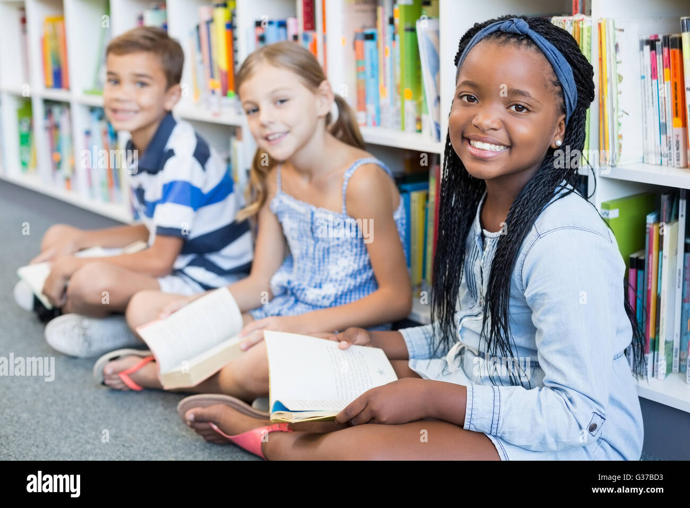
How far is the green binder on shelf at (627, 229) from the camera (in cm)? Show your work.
Edge pixels: (627, 196), (627, 265)
True size ≈ 10.7 cm
Size in pixels = 265 - 196 = 69 px
Focal length ≈ 740 px
Distance from the camera = focal length * true size / size in pixels = 740 * 10.7 / 69 = 114.8 cm
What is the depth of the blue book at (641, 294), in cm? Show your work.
Edge pixels: (642, 254), (641, 332)
True size ≈ 11.9 cm
Size in pixels = sqrt((642 - 641)^2 + (332 - 254)^2) = 78 px
Distance from the camera = focal length * true size / size in pixels = 740 * 11.9 / 78 = 112.9 cm
